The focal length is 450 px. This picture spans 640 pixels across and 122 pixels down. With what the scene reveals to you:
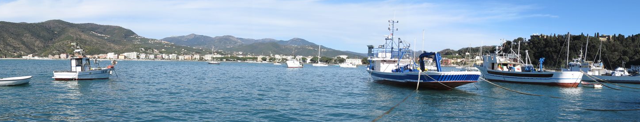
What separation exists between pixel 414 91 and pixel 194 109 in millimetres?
17269

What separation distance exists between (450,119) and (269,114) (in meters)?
5.94

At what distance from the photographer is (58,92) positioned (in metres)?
21.2

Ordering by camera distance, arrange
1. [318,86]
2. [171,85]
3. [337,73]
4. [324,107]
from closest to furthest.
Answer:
[324,107] → [171,85] → [318,86] → [337,73]

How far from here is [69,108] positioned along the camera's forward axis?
14651mm

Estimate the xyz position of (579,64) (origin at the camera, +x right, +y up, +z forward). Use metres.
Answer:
(26.29, -0.42, 50.03)

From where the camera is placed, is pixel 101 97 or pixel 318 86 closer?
pixel 101 97

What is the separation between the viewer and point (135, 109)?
14898 mm

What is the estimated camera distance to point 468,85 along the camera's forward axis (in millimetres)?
37242

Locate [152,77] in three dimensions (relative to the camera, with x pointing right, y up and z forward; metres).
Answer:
(-15.77, -1.53, 40.85)

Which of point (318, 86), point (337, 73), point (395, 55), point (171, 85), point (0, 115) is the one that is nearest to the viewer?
point (0, 115)

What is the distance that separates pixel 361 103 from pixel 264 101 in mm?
4310

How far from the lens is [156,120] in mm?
12393

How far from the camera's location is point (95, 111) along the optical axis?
46.4 feet

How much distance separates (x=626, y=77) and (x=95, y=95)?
45.6m

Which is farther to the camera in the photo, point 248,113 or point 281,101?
point 281,101

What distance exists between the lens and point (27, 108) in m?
14.3

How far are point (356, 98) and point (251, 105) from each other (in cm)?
697

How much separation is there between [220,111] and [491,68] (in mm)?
34772

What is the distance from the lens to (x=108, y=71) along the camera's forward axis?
3351 cm

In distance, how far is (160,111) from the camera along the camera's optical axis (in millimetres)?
14475

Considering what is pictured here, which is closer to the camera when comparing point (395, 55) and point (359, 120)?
point (359, 120)

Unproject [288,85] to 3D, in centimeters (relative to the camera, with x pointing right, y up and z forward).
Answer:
(-253, -184, 3433)
